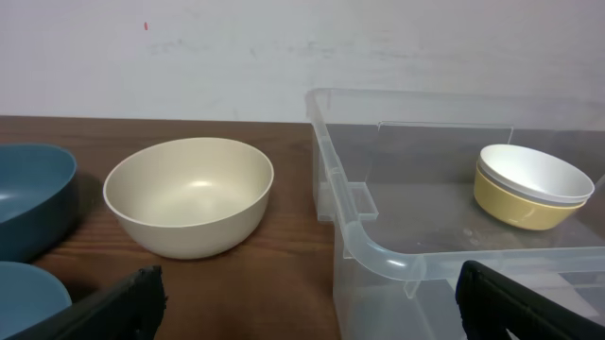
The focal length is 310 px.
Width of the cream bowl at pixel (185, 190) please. I'd say 14.2 centimetres.
